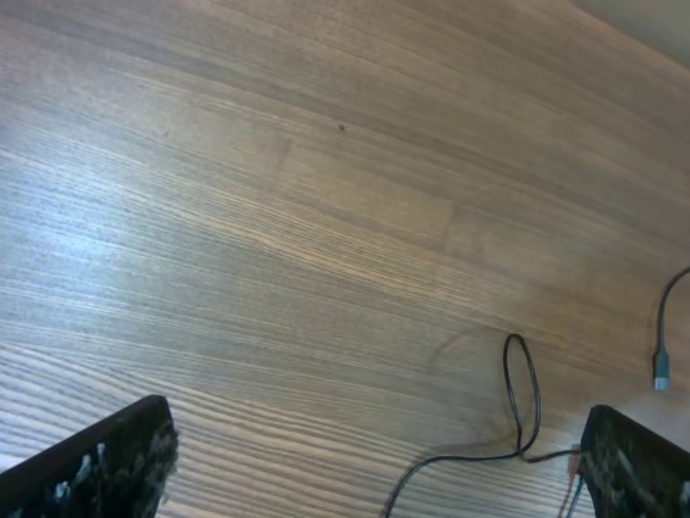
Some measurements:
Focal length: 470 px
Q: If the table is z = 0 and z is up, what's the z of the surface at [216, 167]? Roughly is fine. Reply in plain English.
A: The surface at [216, 167] is 0 cm above the table.
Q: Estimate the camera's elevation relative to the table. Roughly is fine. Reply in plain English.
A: The lens's height over the table is 40 cm.
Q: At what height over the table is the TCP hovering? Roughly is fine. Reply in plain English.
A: To bring its tips level with the table, the hand must descend 31 cm.
